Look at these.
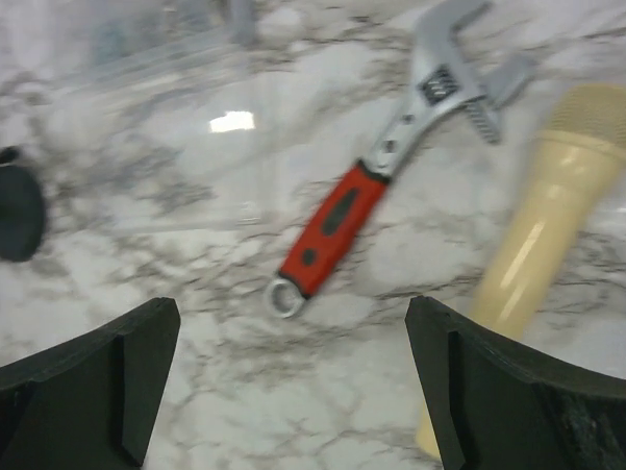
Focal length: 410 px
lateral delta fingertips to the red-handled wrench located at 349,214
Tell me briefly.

I'd say 35 millimeters right.

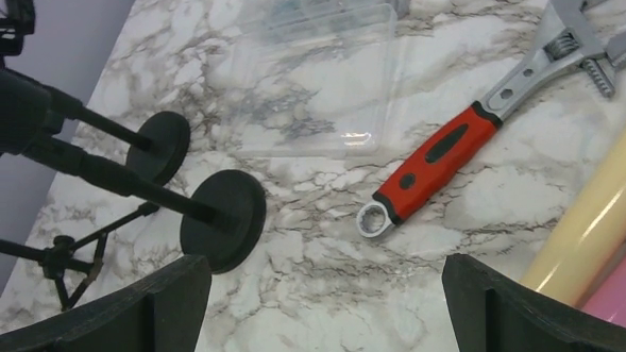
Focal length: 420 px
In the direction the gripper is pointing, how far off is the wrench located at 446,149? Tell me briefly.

Close to 153 millimeters.

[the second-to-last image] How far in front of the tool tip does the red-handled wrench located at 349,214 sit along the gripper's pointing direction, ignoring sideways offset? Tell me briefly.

Looks like 125 millimeters.

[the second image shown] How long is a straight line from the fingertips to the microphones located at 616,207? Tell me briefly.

The gap is 174 millimeters.

